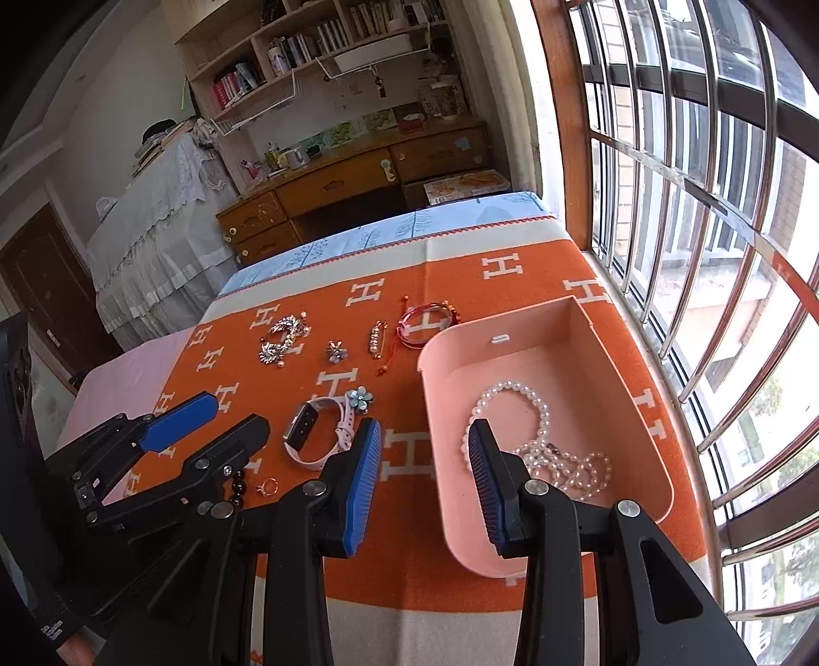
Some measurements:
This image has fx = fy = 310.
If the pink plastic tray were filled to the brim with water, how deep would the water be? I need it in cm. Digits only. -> 4
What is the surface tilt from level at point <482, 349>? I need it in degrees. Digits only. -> 89
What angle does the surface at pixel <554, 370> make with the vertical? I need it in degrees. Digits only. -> 88
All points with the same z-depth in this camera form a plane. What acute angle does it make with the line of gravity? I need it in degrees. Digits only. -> 42
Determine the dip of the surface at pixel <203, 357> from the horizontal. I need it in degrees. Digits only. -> 0
